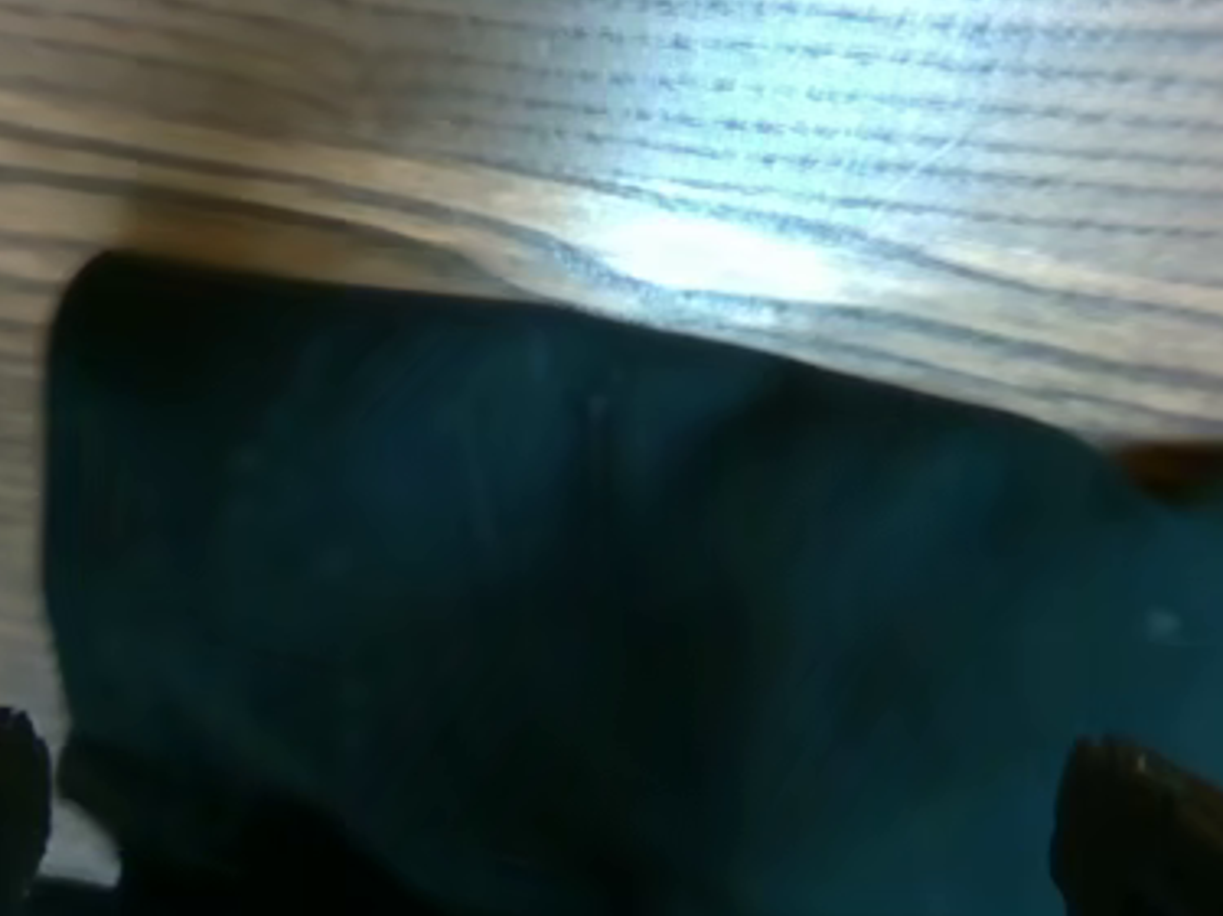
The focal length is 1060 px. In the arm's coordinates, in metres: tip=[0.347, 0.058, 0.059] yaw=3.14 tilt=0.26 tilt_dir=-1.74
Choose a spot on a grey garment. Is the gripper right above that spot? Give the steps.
Grey garment: at (660, 617)
Where the gripper would land: (531, 524)
Gap right in the picture ≈ 0.020 m
Gap up in the picture ≈ -0.016 m
Picture right, in the arm's axes = (cos(yaw), sin(yaw)) = (cos(3.14), sin(3.14)) = (-1.000, 0.002)
Picture up, in the arm's axes = (-sin(yaw), cos(yaw)) = (-0.002, -1.000)
Move = gap right × picture right + gap up × picture up = 0.020 × (-1.000, 0.002) + (-0.016) × (-0.002, -1.000) = (-0.020, 0.016) m
Goal = tip + move = (0.347, 0.058) + (-0.020, 0.016) = (0.327, 0.074) m
Length of the move = √((-0.020)² + 0.016²) = 0.026 m
Lined up (within 0.02 m)? 0.026 ≥ 0.02, so no
